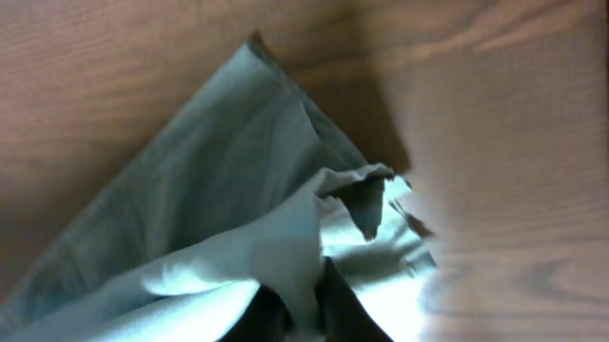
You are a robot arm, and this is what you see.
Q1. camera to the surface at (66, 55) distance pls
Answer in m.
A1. about 0.277m

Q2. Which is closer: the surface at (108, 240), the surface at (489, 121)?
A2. the surface at (489, 121)

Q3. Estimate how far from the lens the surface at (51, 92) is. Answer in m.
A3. about 0.290m

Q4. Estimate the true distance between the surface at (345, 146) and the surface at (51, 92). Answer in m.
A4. about 0.281m

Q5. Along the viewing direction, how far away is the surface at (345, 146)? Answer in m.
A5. about 0.255m

